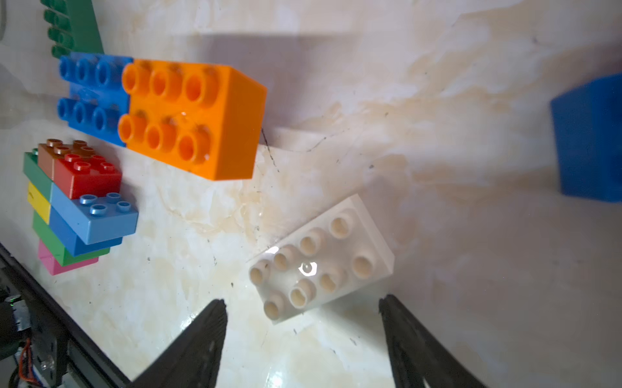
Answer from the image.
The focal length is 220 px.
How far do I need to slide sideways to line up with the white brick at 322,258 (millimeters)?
right 8 millimetres

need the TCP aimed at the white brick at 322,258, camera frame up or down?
up

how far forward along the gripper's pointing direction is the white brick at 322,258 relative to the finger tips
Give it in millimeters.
10 millimetres

